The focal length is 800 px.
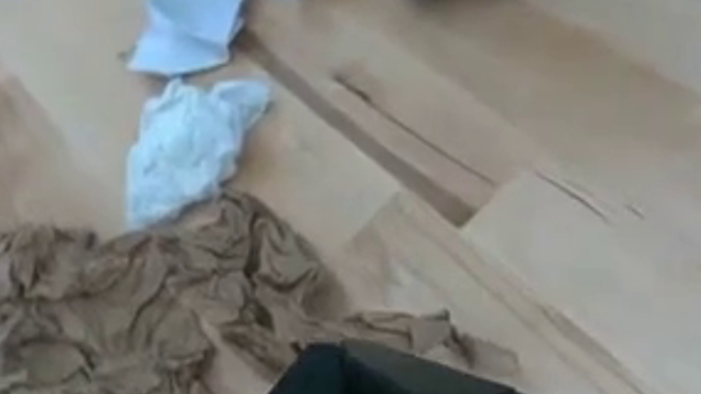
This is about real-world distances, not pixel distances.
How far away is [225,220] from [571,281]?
134 mm

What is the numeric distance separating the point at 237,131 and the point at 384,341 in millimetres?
118

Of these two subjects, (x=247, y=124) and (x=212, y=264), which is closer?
(x=212, y=264)

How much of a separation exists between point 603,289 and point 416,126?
0.098m

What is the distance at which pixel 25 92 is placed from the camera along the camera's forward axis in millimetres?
429

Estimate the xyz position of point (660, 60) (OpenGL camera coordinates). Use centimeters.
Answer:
(11.0, 4.9, -30.2)

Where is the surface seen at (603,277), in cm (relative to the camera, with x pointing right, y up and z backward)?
(8.4, -2.7, -27.5)

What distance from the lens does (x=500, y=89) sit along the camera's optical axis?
1.052ft

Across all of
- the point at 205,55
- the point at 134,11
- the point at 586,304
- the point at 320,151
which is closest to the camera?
the point at 586,304

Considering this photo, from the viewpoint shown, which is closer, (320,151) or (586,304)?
(586,304)

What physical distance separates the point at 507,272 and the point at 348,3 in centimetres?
15.2

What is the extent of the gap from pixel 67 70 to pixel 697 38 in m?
0.304

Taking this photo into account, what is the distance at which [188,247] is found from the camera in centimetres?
29.5

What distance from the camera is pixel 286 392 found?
3.42 inches

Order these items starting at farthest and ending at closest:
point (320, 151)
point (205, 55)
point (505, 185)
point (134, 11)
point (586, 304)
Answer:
1. point (134, 11)
2. point (205, 55)
3. point (320, 151)
4. point (505, 185)
5. point (586, 304)

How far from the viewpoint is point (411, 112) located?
1.087 feet

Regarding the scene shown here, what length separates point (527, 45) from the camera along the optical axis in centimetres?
32.6

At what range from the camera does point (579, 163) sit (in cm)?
29.6

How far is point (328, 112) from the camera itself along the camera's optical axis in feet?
1.137

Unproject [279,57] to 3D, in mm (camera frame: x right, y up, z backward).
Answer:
(-34, 64, -371)

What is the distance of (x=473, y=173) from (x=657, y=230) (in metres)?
0.068

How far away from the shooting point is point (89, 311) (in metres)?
0.318

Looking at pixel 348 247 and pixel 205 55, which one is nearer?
pixel 348 247
